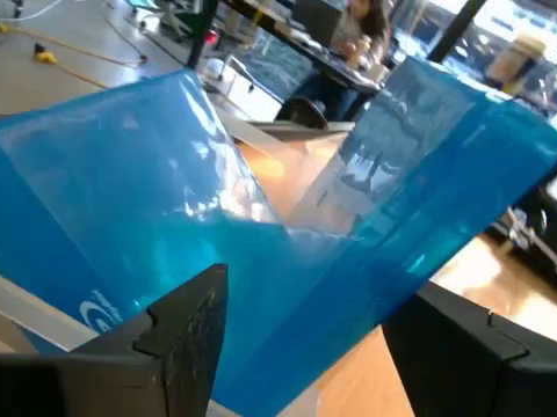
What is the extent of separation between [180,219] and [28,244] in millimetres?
56

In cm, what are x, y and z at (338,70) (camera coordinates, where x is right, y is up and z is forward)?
(31.8, 74.8, 205.6)

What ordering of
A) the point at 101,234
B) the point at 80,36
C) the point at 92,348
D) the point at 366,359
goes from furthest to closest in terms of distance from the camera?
the point at 80,36, the point at 366,359, the point at 101,234, the point at 92,348

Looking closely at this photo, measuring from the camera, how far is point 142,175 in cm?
15.4

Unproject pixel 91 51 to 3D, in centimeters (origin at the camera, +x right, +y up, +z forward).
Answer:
(-142.3, 119.2, 276.2)

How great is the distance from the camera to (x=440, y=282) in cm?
41.4

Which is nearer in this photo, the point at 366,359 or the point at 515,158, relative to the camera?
the point at 515,158

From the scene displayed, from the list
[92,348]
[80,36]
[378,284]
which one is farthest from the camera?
[80,36]

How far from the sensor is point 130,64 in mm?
2949

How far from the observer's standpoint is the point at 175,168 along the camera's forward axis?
16.6 cm

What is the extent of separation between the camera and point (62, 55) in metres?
2.47

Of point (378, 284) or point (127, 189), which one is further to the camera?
point (127, 189)

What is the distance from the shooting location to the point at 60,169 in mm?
135

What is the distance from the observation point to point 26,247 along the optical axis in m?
0.12

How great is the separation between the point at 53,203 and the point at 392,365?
0.24 meters

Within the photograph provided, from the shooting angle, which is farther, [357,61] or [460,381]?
[357,61]

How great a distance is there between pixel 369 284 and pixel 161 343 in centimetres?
4.5

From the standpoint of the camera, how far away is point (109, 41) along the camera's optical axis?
3098mm

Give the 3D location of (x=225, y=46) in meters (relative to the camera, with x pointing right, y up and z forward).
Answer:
(-0.494, 1.497, 3.462)

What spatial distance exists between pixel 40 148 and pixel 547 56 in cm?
142.9

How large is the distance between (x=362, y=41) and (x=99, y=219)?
239.8 centimetres

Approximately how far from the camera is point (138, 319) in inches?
2.71

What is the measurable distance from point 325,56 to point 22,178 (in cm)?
227.5
